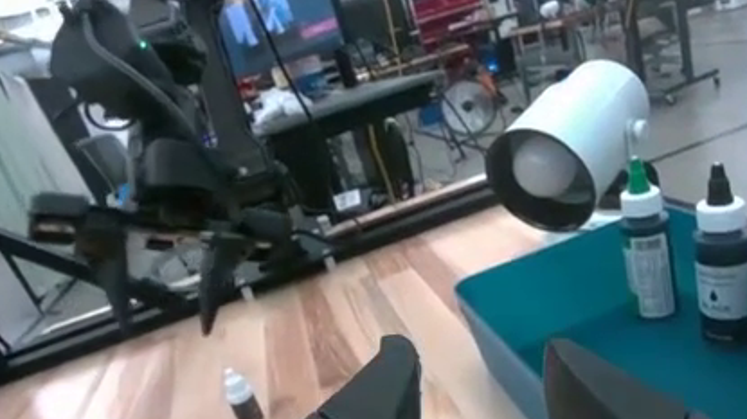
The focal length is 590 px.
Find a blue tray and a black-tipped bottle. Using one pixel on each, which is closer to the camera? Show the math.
Blue tray: at (555, 294), depth ≈ 45.7 cm
Black-tipped bottle: at (726, 247), depth ≈ 35.9 cm
Comparison: 35.9 < 45.7
Answer: black-tipped bottle
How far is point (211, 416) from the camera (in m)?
0.49
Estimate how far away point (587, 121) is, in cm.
51.0
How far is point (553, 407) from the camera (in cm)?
9.9
